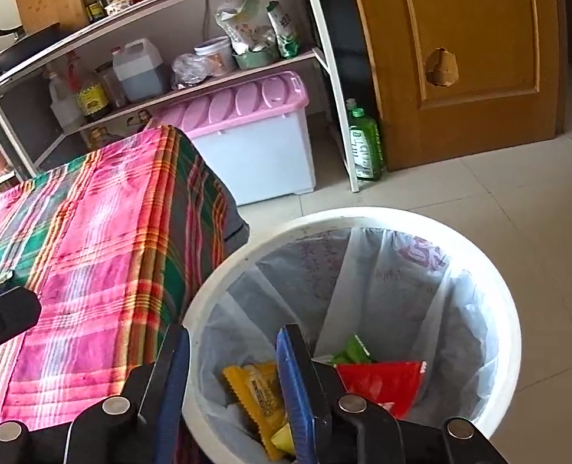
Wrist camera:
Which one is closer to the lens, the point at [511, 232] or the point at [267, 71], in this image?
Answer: the point at [511, 232]
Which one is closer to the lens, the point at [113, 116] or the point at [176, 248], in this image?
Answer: the point at [176, 248]
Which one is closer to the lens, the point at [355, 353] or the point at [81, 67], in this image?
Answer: the point at [355, 353]
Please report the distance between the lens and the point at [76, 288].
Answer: 25.7 cm
